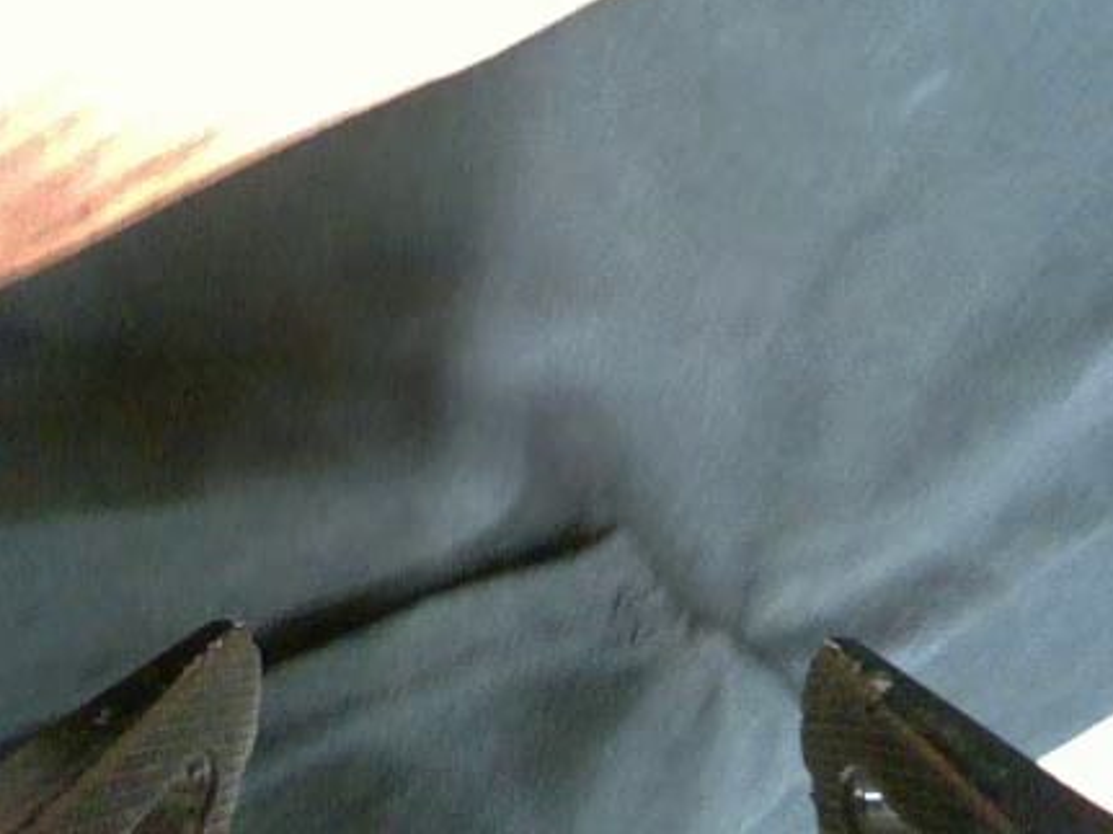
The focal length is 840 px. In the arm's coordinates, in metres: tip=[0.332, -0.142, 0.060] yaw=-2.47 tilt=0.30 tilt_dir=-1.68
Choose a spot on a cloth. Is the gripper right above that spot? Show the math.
Cloth: pixel (830, 282)
Going straight down, the gripper lands at: (457, 460)
Error right in the picture ≈ 0.075 m
Error up in the picture ≈ 0.033 m
Picture right, in the arm's axes = (cos(yaw), sin(yaw)) = (cos(-2.47), sin(-2.47)) = (-0.783, -0.622)
Picture up, in the arm's axes = (-sin(yaw), cos(yaw)) = (0.622, -0.783)
Move = error right * picture right + error up * picture up = 0.075 * (-0.783, -0.622) + 0.033 * (0.622, -0.783) = (-0.038, -0.072) m
Target = tip + move = (0.332, -0.142) + (-0.038, -0.072) = (0.294, -0.214) m
Distance to move = sqrt((-0.038)^2 + (-0.072)^2) = 0.081 m
Lined up (within 0.02 m)? 0.081 >= 0.02, so no
